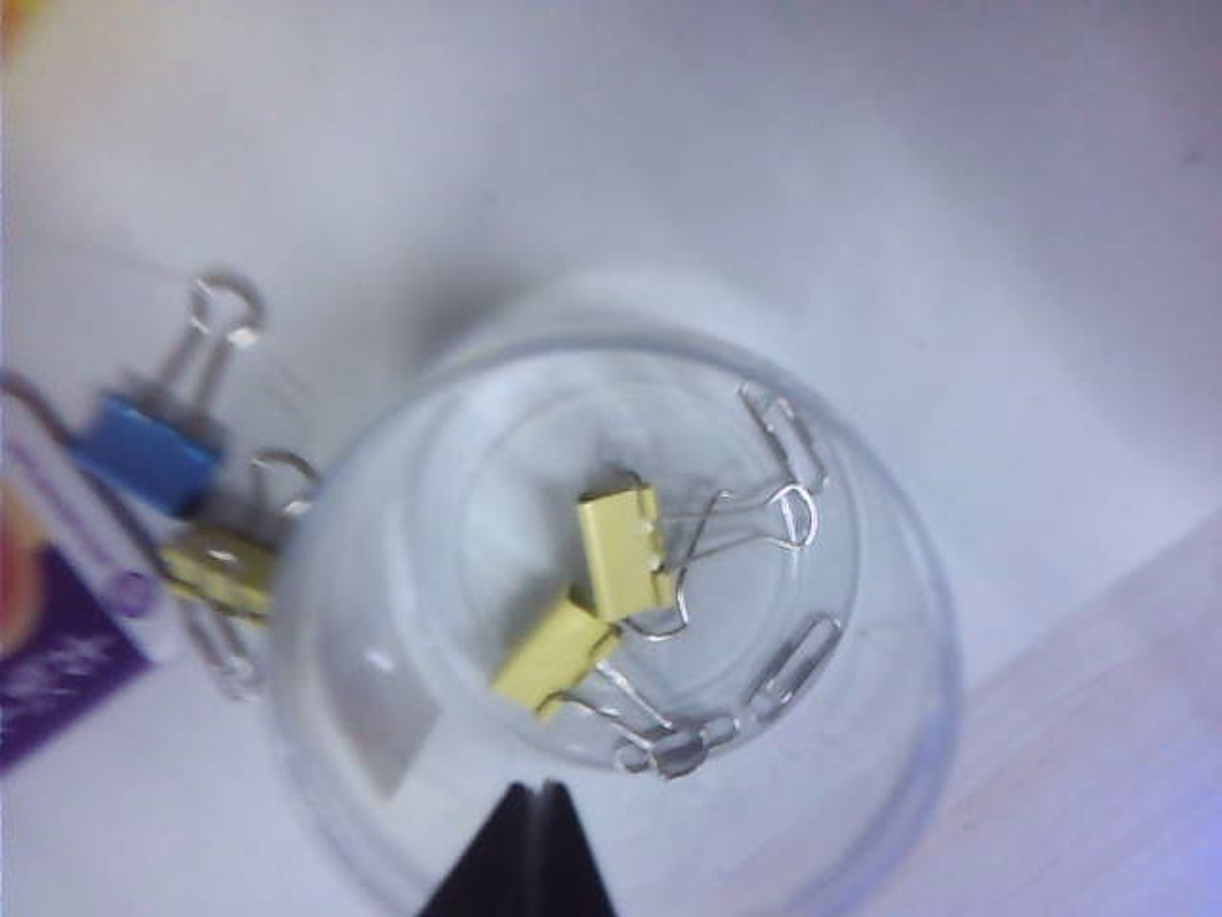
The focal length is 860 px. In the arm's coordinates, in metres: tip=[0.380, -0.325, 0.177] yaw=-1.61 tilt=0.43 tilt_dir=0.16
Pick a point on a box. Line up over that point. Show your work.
Box: pixel (631, 631)
Going straight down, the gripper lands at: (616, 613)
Error right in the image ~ 0.002 m
Error up in the image ~ -0.008 m
Image right, in the arm's axes = (cos(yaw), sin(yaw)) = (cos(-1.61), sin(-1.61)) = (-0.039, -0.999)
Image up, in the arm's axes = (-sin(yaw), cos(yaw)) = (0.999, -0.039)
Move = error right * image right + error up * image up = 0.002 * (-0.039, -0.999) + (-0.008) * (0.999, -0.039) = (-0.008, -0.002) m
Target = tip + move = (0.380, -0.325) + (-0.008, -0.002) = (0.372, -0.327) m
Distance to move = sqrt((-0.008)**2 + (-0.002)**2) = 0.008 m
Already lined up (within 0.02 m)? 0.008 < 0.02, so yes
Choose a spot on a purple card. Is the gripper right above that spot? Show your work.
Purple card: pixel (56, 631)
Going straight down, the gripper lands at: (616, 613)
Error right in the image ~ -0.123 m
Error up in the image ~ -0.011 m
Image right, in the arm's axes = (cos(yaw), sin(yaw)) = (cos(-1.61), sin(-1.61)) = (-0.039, -0.999)
Image up, in the arm's axes = (-sin(yaw), cos(yaw)) = (0.999, -0.039)
Move = error right * image right + error up * image up = -0.123 * (-0.039, -0.999) + (-0.011) * (0.999, -0.039) = (-0.006, 0.123) m
Target = tip + move = (0.380, -0.325) + (-0.006, 0.123) = (0.374, -0.202) m
Distance to move = sqrt((-0.006)**2 + 0.123**2) = 0.123 m
Lined up (within 0.02 m)? 0.123 >= 0.02, so no
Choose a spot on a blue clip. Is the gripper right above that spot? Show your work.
Blue clip: pixel (159, 442)
Going straight down, the gripper lands at: (616, 613)
Error right in the image ~ -0.095 m
Error up in the image ~ 0.031 m
Image right, in the arm's axes = (cos(yaw), sin(yaw)) = (cos(-1.61), sin(-1.61)) = (-0.039, -0.999)
Image up, in the arm's axes = (-sin(yaw), cos(yaw)) = (0.999, -0.039)
Move = error right * image right + error up * image up = -0.095 * (-0.039, -0.999) + 0.031 * (0.999, -0.039) = (0.035, 0.094) m
Target = tip + move = (0.380, -0.325) + (0.035, 0.094) = (0.415, -0.231) m
Distance to move = sqrt(0.035**2 + 0.094**2) = 0.100 m
Lined up (within 0.02 m)? 0.100 >= 0.02, so no
